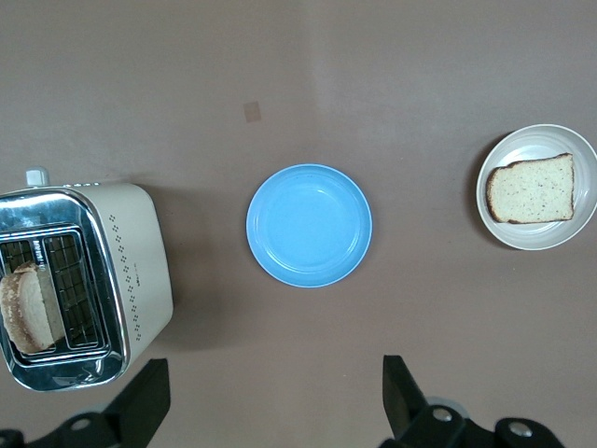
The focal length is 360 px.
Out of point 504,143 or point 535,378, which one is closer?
point 504,143

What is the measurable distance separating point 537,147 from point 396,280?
30.9cm

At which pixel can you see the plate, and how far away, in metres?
[536, 236], 0.588 metres

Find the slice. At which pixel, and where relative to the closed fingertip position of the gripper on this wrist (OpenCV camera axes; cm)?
(531,189), offset (37.6, -12.3, 40.7)

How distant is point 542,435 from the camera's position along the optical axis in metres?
0.092

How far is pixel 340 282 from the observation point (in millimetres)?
614

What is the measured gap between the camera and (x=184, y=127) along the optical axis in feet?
1.879

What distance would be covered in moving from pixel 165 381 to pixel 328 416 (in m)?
0.589

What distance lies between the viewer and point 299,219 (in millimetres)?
588

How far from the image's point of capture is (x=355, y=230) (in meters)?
0.587

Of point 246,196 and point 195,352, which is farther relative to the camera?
point 195,352

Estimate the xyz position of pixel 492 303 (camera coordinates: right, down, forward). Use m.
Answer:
(0.329, 0.131, 0.620)

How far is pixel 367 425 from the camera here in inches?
25.81

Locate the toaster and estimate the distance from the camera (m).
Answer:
(138, 266), 0.491 m

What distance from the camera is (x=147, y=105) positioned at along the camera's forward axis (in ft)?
1.861

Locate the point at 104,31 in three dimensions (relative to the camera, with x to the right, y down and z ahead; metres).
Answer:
(-0.303, -0.302, 0.550)

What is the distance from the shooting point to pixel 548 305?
0.621 meters

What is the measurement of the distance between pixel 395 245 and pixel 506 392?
34.5 centimetres

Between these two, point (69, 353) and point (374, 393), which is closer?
point (69, 353)

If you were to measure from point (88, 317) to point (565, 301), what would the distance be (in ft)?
2.444
